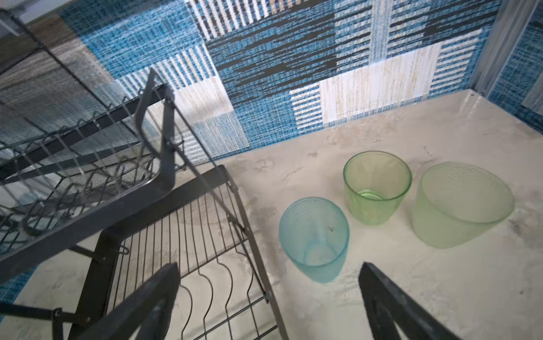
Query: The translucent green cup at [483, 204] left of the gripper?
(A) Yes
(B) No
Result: (B)
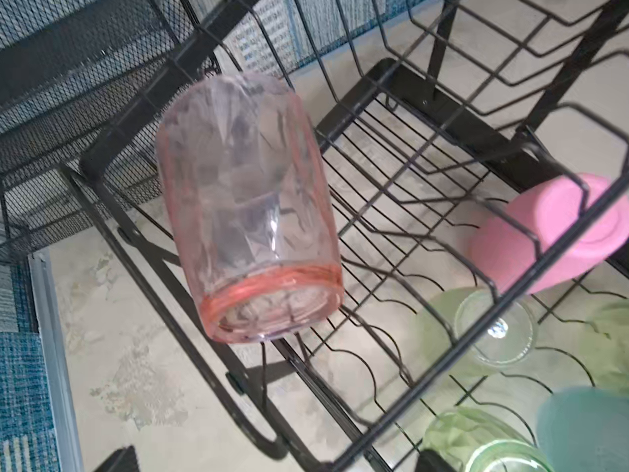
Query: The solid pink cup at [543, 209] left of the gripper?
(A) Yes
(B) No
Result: (B)
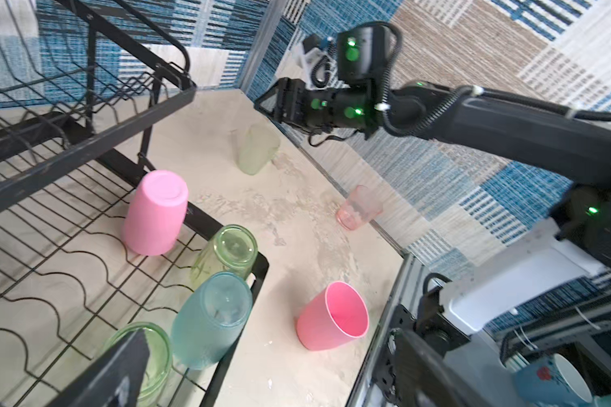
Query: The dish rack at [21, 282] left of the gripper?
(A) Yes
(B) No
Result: (A)
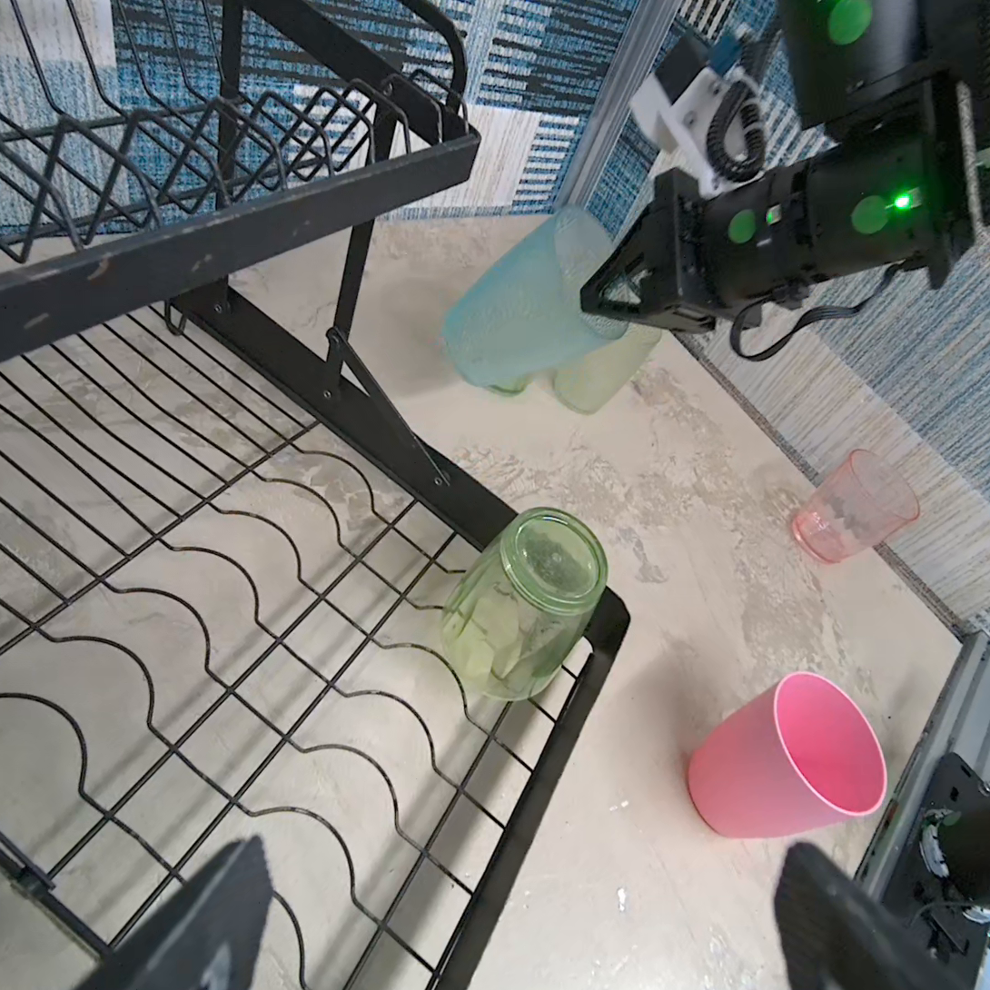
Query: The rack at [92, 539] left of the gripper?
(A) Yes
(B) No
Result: (A)
